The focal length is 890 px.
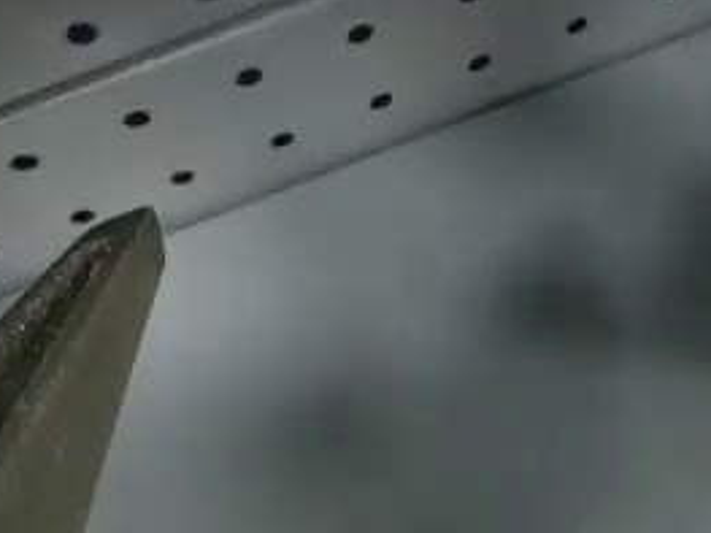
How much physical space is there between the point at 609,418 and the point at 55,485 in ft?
0.45

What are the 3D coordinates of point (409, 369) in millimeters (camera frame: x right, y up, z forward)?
(14, -25, 213)

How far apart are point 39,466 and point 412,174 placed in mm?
149

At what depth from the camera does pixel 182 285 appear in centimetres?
23.0

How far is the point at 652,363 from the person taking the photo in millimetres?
201

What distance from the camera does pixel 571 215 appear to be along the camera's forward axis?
0.22 metres

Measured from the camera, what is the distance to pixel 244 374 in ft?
0.72

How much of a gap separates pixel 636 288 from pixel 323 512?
0.09 metres

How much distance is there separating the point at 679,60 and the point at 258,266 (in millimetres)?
122

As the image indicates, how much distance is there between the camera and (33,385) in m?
0.10

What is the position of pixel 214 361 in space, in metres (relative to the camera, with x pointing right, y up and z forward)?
(-0.034, -0.023, 0.223)

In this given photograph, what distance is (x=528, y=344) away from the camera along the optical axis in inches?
8.25

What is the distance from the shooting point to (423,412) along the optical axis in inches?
8.20

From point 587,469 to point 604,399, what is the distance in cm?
1.7

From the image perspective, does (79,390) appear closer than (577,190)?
Yes

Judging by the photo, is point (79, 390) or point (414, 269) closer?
point (79, 390)

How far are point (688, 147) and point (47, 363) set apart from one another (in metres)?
0.17

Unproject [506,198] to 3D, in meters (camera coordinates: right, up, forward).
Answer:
(0.039, 0.017, 0.223)

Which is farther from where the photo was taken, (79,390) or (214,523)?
(214,523)

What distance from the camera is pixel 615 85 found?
9.02 inches

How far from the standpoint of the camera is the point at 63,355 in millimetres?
101
